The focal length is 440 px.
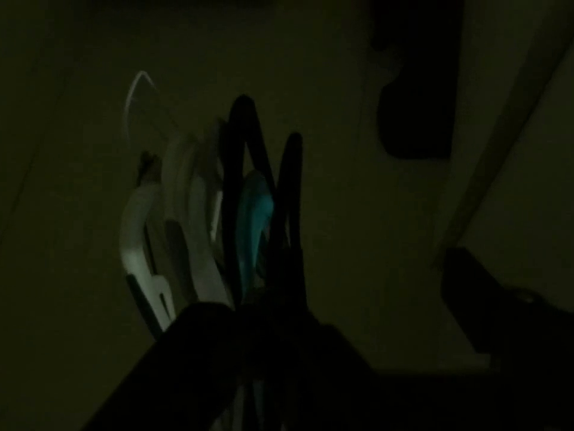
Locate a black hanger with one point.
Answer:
(234,197)

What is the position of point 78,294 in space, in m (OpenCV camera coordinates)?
(-0.387, 0.146, 0.821)

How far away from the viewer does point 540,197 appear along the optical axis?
10.66 inches

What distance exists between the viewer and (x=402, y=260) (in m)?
0.72

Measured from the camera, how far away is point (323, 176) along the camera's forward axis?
801 mm

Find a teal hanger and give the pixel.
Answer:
(255, 218)

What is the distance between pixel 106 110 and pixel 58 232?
0.911 ft

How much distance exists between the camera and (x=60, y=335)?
2.623ft

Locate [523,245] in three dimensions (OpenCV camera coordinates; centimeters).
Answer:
(16.0, 2.0, 29.4)

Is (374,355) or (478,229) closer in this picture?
(478,229)

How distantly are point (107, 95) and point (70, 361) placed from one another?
1.802ft

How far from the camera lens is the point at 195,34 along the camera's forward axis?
976 mm

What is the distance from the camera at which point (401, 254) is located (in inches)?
28.69

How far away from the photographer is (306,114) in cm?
85.4

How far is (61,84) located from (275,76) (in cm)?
48.6

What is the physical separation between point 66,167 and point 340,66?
599 mm

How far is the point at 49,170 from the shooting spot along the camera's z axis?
3.031 feet

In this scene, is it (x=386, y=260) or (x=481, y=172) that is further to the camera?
(x=386, y=260)

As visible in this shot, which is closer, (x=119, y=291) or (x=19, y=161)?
(x=119, y=291)
